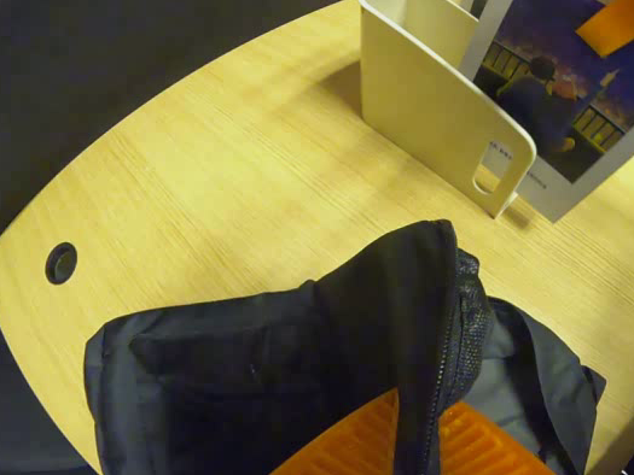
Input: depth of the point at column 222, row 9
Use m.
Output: 0.442 metres
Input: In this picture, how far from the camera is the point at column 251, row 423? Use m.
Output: 0.268 metres
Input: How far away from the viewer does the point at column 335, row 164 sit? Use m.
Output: 0.422 metres
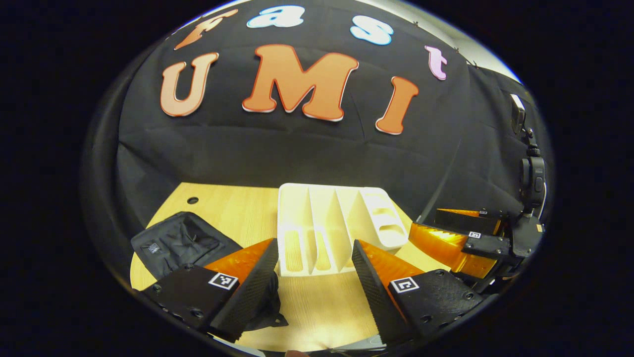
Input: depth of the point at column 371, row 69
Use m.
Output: 0.397 metres
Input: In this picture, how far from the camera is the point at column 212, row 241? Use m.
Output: 0.319 metres
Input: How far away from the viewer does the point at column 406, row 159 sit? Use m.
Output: 0.683 metres
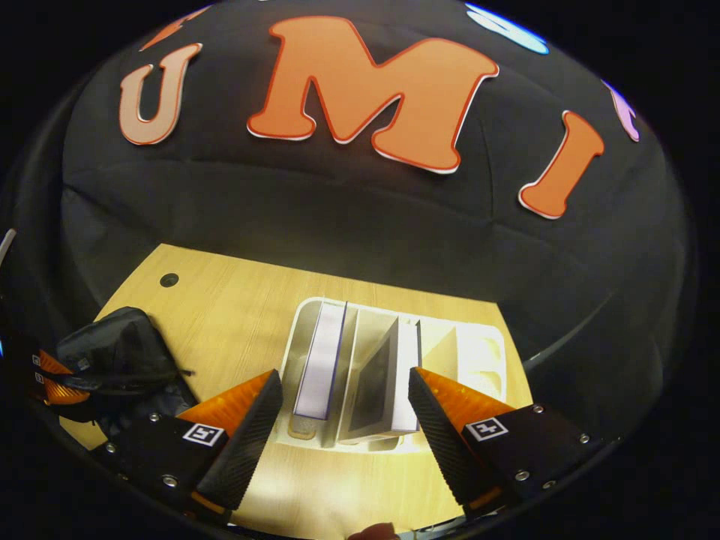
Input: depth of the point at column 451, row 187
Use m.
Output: 0.403 metres
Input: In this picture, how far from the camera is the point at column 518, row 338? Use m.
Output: 0.829 metres
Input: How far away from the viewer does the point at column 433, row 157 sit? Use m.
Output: 0.358 metres
